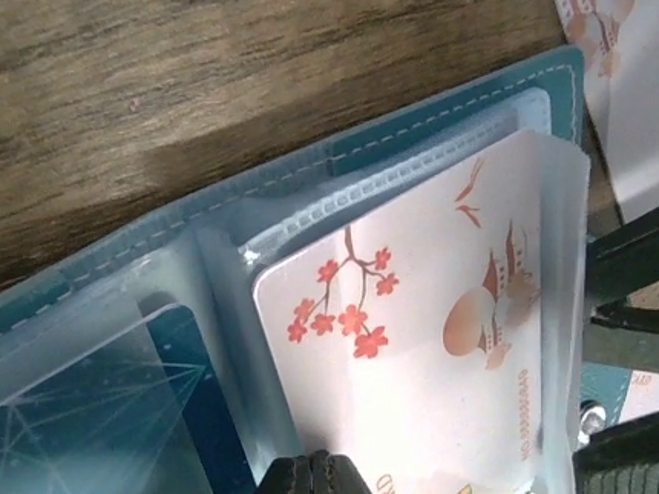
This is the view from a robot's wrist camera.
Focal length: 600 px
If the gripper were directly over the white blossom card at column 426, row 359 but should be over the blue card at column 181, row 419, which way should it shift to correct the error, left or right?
left
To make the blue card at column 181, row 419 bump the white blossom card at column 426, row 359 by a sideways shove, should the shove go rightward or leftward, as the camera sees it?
rightward
